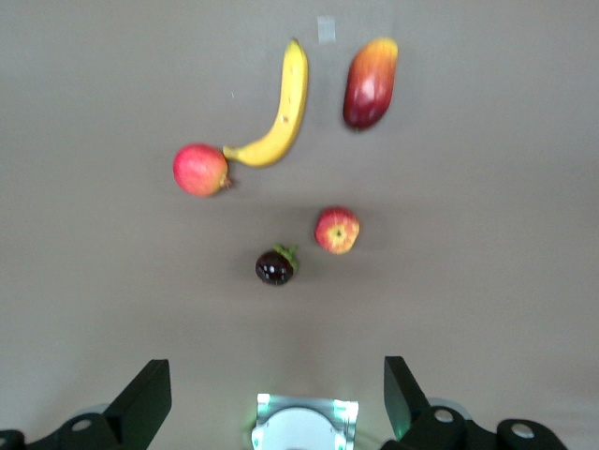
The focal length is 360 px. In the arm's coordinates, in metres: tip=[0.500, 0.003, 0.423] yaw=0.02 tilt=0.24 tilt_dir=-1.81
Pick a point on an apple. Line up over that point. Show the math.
Apple: pixel (336, 231)
Where the gripper would land: (312, 183)
Gap right in the image ≈ 0.037 m
Gap up in the image ≈ -0.058 m
Image right, in the arm's axes = (cos(yaw), sin(yaw)) = (cos(0.02), sin(0.02)) = (1.000, 0.020)
Image up, in the arm's axes = (-sin(yaw), cos(yaw)) = (-0.020, 1.000)
Move = gap right * image right + gap up * image up = 0.037 * (1.000, 0.020) + (-0.058) * (-0.020, 1.000) = (0.038, -0.057) m
Goal = tip + move = (0.500, 0.003) + (0.038, -0.057) = (0.538, -0.054) m
Distance to move = sqrt(0.038^2 + (-0.057)^2) = 0.069 m
Lined up to begin with (within 0.02 m)? 0.069 >= 0.02, so no
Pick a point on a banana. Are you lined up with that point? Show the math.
Banana: pixel (281, 123)
Where the gripper would land: (312, 183)
Gap right in the image ≈ -0.042 m
Gap up in the image ≈ 0.093 m
Image right, in the arm's axes = (cos(yaw), sin(yaw)) = (cos(0.02), sin(0.02)) = (1.000, 0.020)
Image up, in the arm's axes = (-sin(yaw), cos(yaw)) = (-0.020, 1.000)
Move = gap right * image right + gap up * image up = -0.042 * (1.000, 0.020) + 0.093 * (-0.020, 1.000) = (-0.044, 0.092) m
Goal = tip + move = (0.500, 0.003) + (-0.044, 0.092) = (0.456, 0.095) m
Distance to move = sqrt((-0.044)^2 + 0.092^2) = 0.102 m
Lined up (within 0.02 m)? 0.102 >= 0.02, so no
